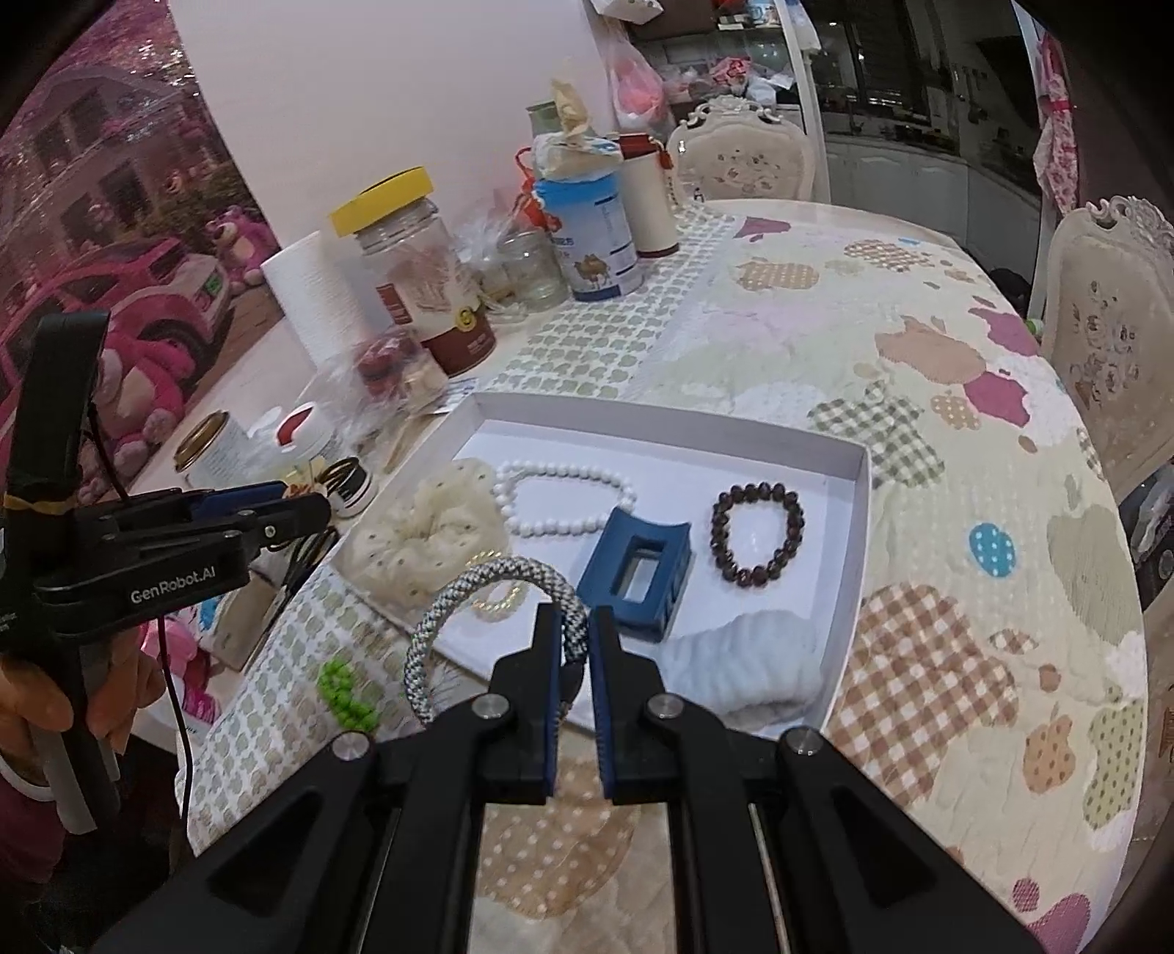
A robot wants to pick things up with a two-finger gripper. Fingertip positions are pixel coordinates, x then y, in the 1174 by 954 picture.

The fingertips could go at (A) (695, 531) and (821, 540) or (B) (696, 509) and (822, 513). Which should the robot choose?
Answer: B

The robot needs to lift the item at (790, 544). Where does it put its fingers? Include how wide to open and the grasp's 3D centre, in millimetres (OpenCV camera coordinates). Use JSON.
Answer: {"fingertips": [[728, 484], [782, 596]], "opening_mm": 90, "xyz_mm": [114, 20, 256]}

